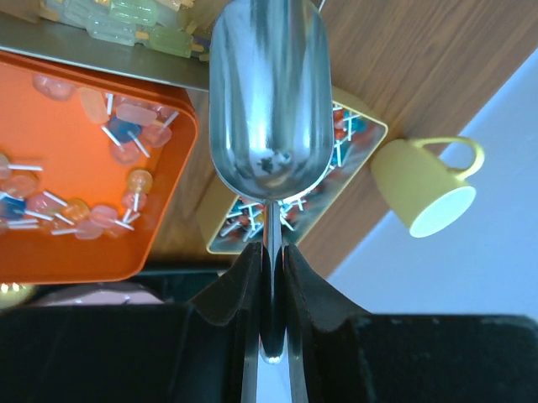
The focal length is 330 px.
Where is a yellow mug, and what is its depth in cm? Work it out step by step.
Location: (429, 193)
Endpoints: (388, 204), (477, 143)
Apparent size = √((477 − 388)² + (204 − 143)²) = 108 px
Actual size ≈ 11.1 cm
Distance from the camera = focal length × actual size / apparent size = 330 × 11.1 / 108 = 33.9 cm
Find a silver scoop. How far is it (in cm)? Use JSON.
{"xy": [271, 138], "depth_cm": 13.6}
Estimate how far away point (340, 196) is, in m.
0.45
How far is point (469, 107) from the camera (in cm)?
41.7
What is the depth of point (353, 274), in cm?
59.3
